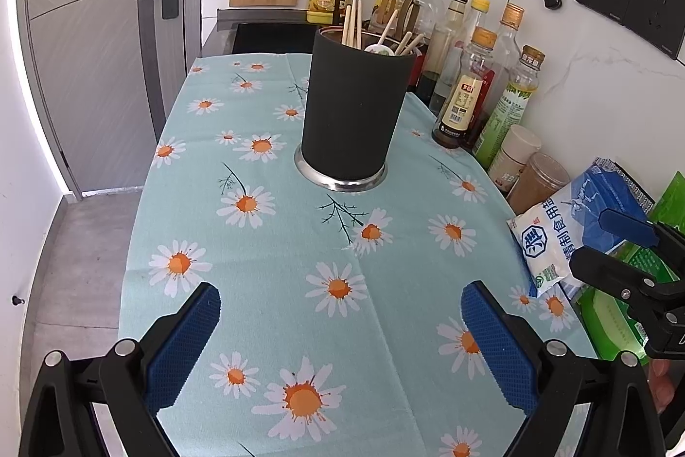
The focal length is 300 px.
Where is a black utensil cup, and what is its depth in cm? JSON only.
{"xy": [356, 87], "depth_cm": 27.0}
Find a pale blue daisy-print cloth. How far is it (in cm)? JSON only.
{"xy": [342, 382], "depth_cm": 19.9}
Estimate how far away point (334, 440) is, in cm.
16.5
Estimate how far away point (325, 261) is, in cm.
27.8
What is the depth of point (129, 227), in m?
1.229
